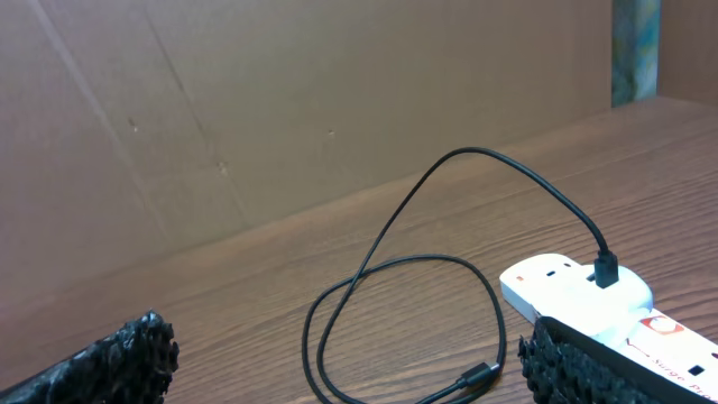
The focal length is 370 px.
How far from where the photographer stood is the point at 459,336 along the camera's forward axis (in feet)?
1.02

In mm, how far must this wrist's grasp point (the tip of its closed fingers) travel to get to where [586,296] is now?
212

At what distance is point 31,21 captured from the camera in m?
0.51

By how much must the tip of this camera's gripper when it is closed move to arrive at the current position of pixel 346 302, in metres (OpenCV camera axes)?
(-0.010, 0.076, 0.299)

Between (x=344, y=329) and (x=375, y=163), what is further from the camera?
(x=375, y=163)

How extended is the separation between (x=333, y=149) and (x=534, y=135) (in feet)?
1.14

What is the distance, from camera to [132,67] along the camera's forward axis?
1.781 ft

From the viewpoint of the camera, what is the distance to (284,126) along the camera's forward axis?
59.3 centimetres

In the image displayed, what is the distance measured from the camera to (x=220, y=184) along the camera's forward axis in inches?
24.43

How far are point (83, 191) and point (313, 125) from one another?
1.327 feet

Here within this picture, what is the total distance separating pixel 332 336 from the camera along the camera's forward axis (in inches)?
14.01

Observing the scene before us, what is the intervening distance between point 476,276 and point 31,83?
680 millimetres

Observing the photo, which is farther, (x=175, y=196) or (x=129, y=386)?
(x=175, y=196)

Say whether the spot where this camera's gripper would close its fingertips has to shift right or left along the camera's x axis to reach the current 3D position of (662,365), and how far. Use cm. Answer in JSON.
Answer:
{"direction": "right", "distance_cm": 18.2}

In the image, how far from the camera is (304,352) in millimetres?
346

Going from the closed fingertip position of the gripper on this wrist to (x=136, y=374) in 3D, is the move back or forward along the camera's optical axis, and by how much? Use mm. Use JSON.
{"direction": "back", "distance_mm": 18}

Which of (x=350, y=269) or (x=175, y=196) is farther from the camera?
(x=175, y=196)

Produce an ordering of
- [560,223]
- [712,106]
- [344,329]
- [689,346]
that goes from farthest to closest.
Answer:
[712,106]
[560,223]
[344,329]
[689,346]

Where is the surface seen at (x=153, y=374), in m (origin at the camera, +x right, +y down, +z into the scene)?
(-0.047, 0.040, 0.084)

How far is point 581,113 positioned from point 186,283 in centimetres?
70.2

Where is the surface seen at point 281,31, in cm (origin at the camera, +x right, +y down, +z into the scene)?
(-11.1, -25.1, 54.0)

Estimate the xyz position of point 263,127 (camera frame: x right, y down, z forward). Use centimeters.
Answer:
(-15.0, -11.8, 59.0)

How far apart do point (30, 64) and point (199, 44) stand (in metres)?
0.25

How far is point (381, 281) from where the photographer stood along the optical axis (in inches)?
16.06

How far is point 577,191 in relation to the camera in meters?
0.44

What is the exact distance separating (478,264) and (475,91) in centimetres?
33.1

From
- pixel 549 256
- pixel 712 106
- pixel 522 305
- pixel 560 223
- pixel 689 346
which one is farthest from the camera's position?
pixel 712 106
